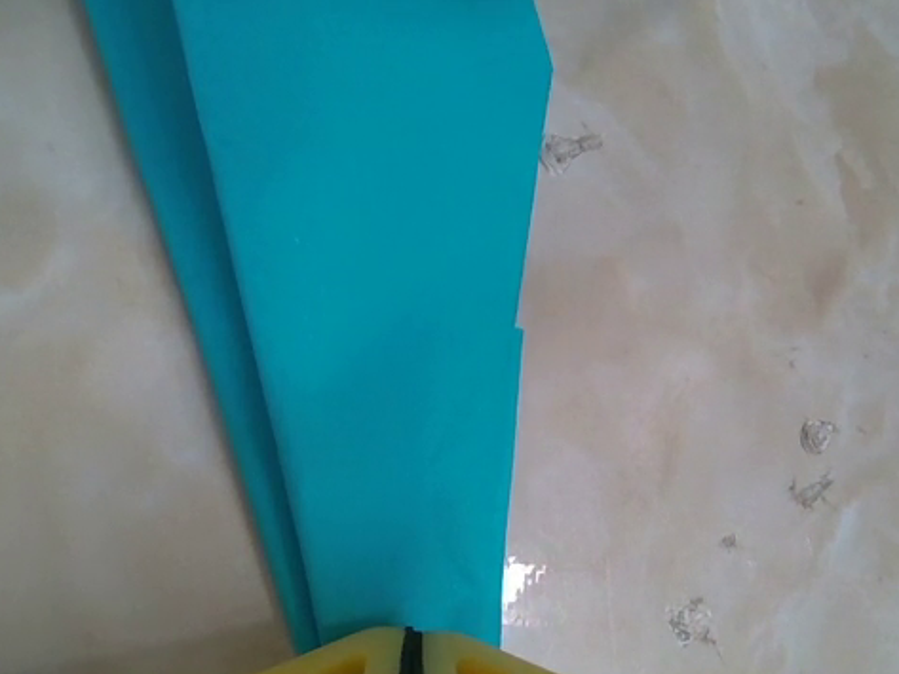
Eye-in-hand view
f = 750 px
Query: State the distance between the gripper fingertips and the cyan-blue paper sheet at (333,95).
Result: 7.5 centimeters
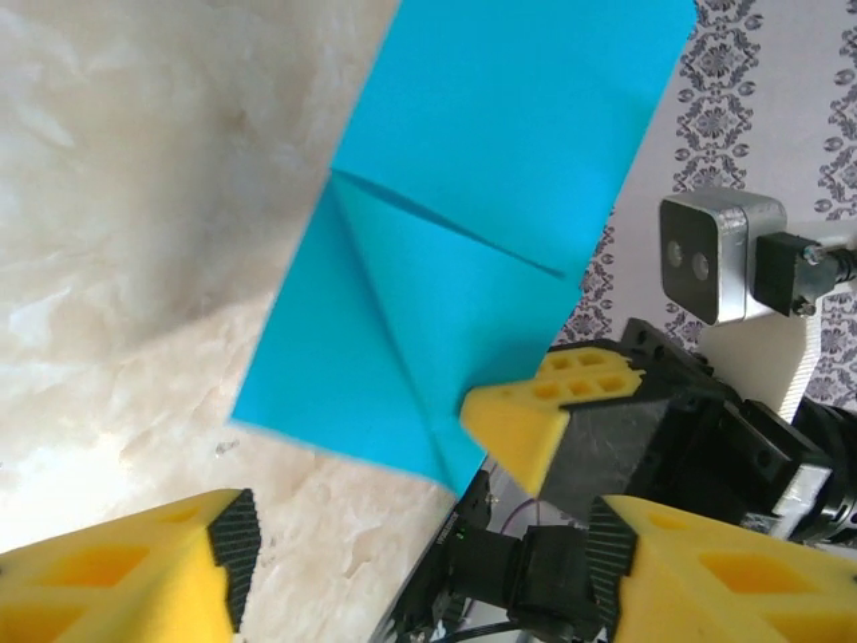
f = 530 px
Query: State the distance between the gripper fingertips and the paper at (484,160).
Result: 11.7 centimeters
